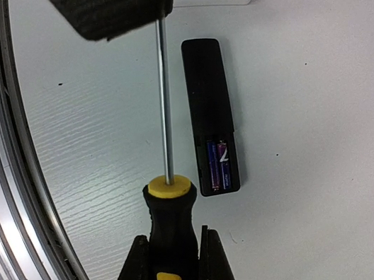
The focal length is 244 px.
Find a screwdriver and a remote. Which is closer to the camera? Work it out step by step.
Screwdriver: pixel (171, 227), depth ≈ 7.5 cm
Remote: pixel (205, 87), depth ≈ 22.3 cm
Comparison: 7.5 < 22.3
Answer: screwdriver
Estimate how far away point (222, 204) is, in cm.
21.9
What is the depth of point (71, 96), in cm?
22.7
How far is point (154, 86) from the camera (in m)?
0.234
